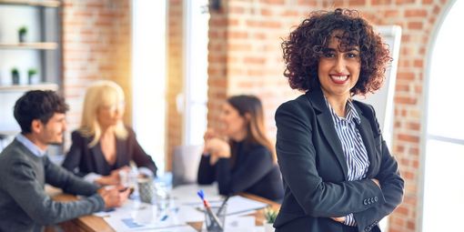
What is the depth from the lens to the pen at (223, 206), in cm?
242.6
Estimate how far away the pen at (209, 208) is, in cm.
241.0
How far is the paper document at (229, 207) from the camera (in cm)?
289.1
